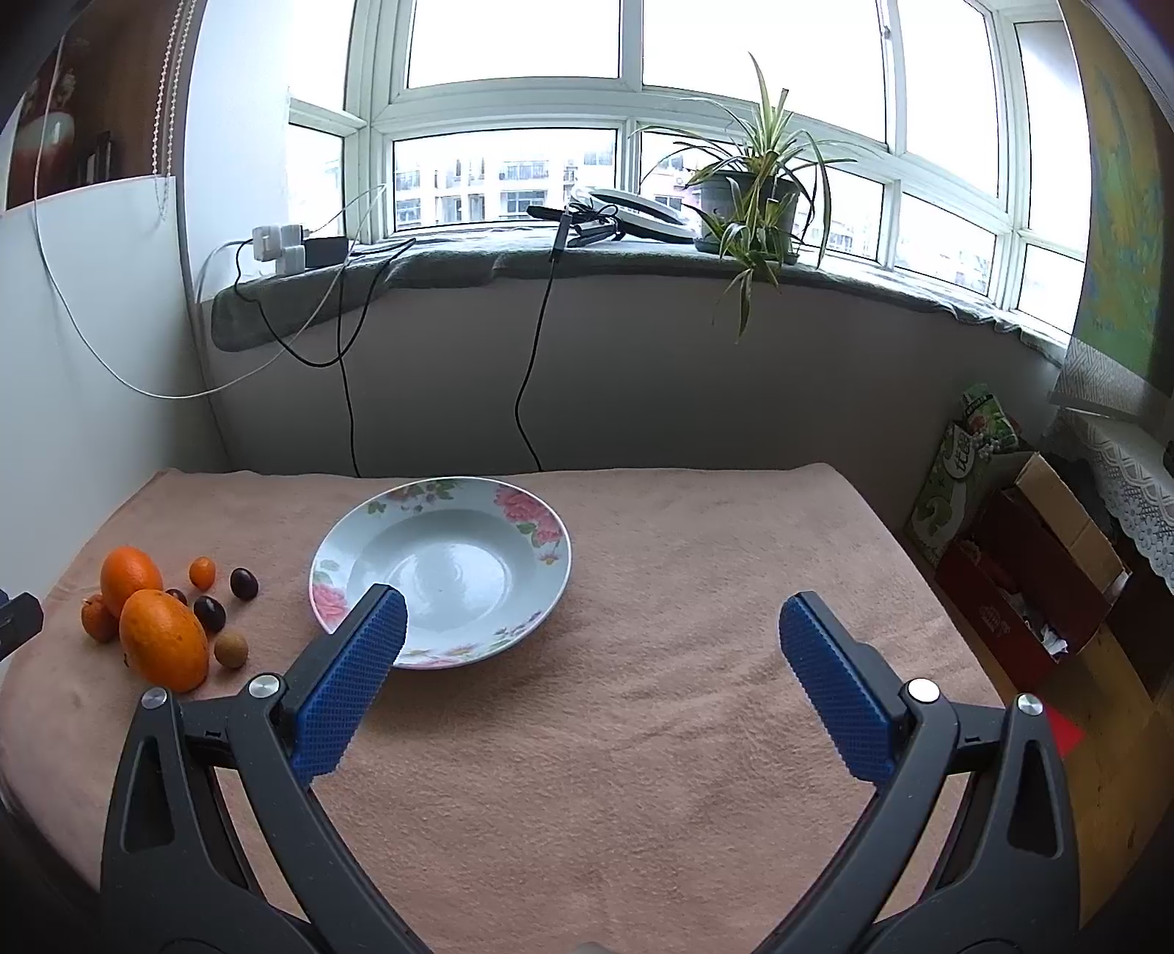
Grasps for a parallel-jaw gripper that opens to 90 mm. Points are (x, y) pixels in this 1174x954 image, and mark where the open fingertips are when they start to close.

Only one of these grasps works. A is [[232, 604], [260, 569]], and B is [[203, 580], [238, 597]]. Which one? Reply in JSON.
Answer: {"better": "A", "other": "finger_hits_object"}

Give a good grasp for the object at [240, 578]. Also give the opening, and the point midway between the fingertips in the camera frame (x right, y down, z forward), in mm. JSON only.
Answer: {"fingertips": [[225, 579], [266, 594]], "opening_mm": 52, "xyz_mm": [-266, 95, 264]}

